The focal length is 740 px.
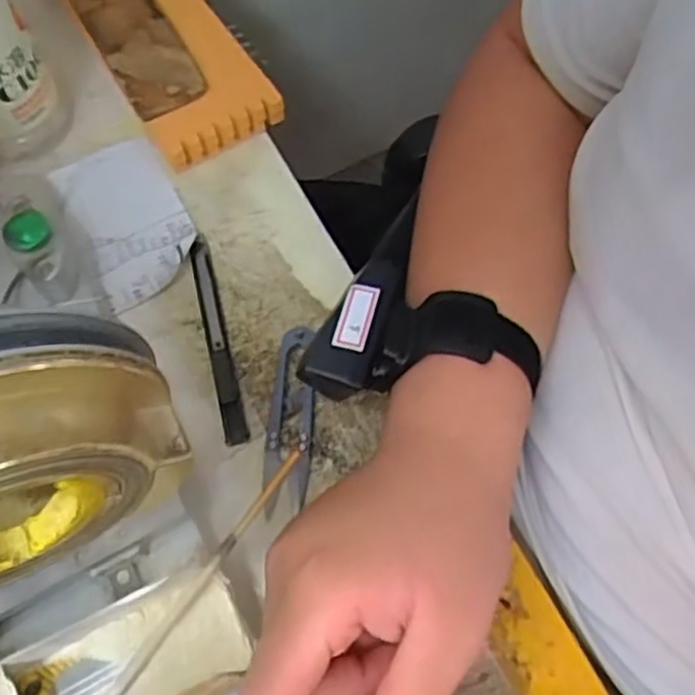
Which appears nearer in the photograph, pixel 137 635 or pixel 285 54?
pixel 137 635

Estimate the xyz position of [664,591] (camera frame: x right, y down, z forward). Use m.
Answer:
(0.140, 0.108, 0.330)

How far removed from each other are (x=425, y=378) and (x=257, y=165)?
196 millimetres

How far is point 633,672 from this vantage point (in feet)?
1.134

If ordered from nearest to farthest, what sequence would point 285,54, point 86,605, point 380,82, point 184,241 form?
point 86,605 < point 184,241 < point 285,54 < point 380,82

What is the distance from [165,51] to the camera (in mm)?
440

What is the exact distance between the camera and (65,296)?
1.288 ft

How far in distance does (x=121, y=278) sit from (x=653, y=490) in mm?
300

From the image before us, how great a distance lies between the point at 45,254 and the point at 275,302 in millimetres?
123

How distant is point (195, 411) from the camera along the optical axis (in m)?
0.389

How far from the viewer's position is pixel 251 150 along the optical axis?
17.89 inches

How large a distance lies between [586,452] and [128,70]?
339 millimetres

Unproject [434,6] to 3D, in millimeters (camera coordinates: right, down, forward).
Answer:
(105, -411, 875)

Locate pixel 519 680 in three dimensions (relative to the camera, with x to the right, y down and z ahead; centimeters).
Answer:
(7.7, 14.9, 33.5)

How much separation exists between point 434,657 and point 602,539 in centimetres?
11.7

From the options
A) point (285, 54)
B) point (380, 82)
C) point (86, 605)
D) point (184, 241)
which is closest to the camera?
point (86, 605)

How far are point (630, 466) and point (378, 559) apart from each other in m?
0.137

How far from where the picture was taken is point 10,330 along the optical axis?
0.202 m

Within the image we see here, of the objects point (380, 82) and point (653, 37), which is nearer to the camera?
point (653, 37)

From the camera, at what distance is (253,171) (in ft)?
1.478

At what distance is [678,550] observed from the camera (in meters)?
0.325

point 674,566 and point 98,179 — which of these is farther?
point 98,179

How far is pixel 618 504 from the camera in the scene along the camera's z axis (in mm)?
341
